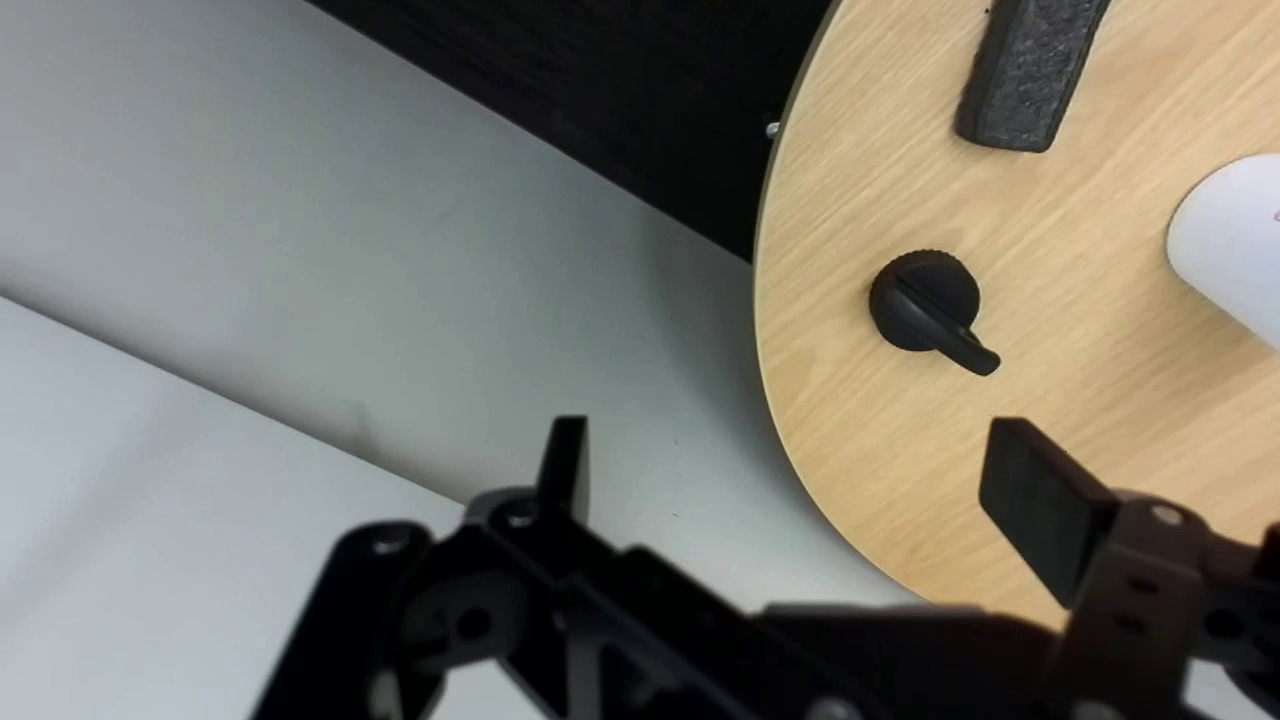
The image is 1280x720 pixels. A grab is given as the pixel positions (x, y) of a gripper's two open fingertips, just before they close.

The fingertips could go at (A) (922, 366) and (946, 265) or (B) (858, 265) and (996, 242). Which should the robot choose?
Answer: A

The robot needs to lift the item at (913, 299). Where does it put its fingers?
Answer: [[859, 321], [992, 304]]

